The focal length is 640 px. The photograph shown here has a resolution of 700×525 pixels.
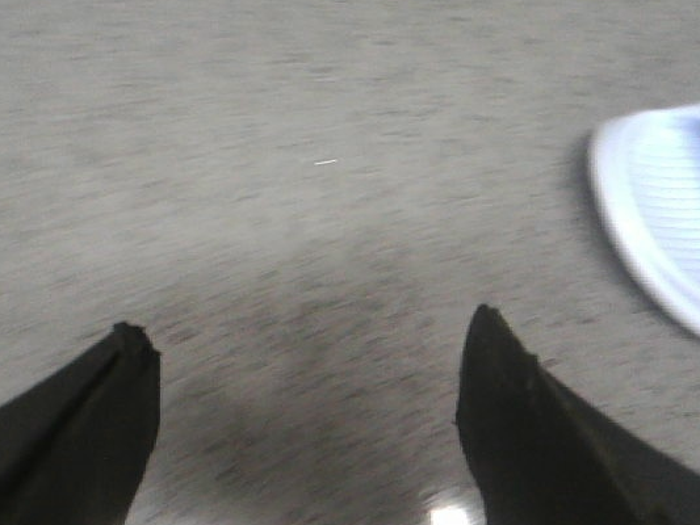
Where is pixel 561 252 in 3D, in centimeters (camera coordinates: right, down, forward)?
(8.4, -0.4, 26.1)

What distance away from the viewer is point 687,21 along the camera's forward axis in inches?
11.71

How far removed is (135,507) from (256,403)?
0.052 metres

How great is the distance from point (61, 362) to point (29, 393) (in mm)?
162

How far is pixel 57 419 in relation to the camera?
79 millimetres

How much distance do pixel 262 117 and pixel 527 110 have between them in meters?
0.113

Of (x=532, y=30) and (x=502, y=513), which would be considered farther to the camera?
(x=532, y=30)

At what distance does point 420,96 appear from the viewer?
0.275 meters

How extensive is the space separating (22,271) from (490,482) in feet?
0.663

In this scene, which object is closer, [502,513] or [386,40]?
[502,513]

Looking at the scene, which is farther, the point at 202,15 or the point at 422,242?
the point at 202,15

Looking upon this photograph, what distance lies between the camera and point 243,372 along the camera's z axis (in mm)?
237

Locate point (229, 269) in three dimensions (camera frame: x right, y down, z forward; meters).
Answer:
(-0.047, 0.003, 0.248)

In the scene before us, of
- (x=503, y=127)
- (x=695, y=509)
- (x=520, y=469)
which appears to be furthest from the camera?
(x=503, y=127)

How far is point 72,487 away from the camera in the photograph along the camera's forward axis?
81mm

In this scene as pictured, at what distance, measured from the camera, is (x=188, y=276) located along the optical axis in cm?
24.6

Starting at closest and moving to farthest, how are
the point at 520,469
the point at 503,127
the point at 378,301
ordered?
the point at 520,469, the point at 378,301, the point at 503,127

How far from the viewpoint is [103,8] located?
0.275 meters

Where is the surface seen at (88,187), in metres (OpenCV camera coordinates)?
(-0.104, -0.030, 0.252)

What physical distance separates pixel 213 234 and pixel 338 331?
6.2cm

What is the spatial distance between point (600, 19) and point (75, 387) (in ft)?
0.940

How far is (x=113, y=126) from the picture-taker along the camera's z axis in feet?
0.853

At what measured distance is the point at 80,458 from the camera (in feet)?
0.270
